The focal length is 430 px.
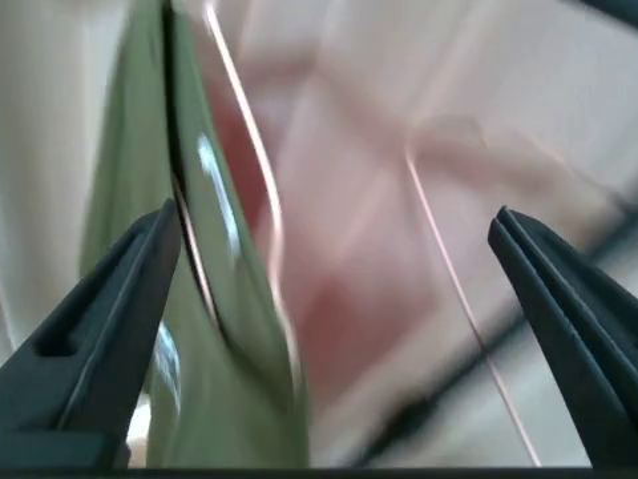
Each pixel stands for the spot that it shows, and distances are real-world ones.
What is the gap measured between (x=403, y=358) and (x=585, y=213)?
336 mm

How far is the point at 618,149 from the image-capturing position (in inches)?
14.97

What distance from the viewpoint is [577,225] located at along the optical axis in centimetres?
44.2

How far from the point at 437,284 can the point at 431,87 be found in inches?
10.07

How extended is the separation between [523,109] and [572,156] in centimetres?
7.0

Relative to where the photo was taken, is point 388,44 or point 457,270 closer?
point 388,44

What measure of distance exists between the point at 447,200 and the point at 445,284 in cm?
13.2

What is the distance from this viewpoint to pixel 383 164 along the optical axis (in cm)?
42.9

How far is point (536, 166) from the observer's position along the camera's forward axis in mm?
401

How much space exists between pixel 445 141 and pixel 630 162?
0.536 feet

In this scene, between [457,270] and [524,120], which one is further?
[457,270]

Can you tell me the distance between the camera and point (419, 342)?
62.6cm

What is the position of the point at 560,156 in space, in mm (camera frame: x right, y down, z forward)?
(216, -74, 391)

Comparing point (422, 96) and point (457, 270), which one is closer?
point (422, 96)

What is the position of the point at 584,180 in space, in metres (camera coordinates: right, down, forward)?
(0.246, -0.055, 0.405)

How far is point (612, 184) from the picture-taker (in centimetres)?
40.6

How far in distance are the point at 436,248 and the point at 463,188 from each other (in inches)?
3.45

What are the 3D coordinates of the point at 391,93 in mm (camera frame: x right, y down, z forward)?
(63, -126, 375)

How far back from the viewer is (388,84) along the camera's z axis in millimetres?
369

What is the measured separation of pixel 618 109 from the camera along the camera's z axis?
35.5 cm

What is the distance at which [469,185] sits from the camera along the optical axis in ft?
1.397
